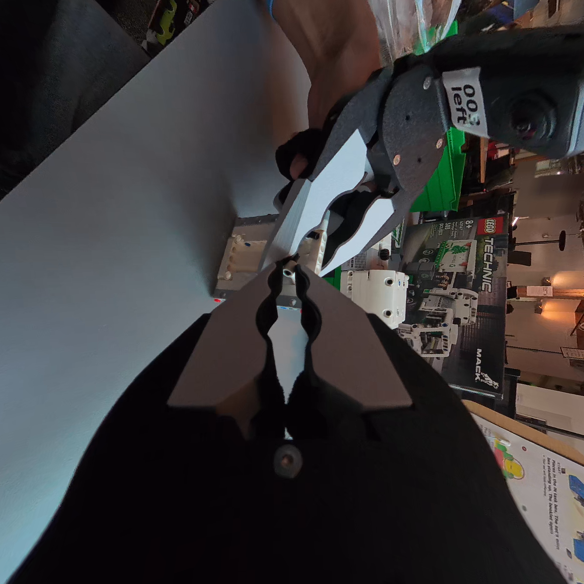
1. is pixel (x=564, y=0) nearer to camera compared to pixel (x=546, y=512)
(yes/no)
no
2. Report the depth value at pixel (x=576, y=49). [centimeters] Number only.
9.1
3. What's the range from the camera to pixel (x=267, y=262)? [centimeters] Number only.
15.6
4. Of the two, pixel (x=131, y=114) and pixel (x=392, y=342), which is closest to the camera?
pixel (x=392, y=342)
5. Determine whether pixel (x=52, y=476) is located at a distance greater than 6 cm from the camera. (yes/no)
yes
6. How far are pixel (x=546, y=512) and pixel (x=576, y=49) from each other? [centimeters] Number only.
57.6
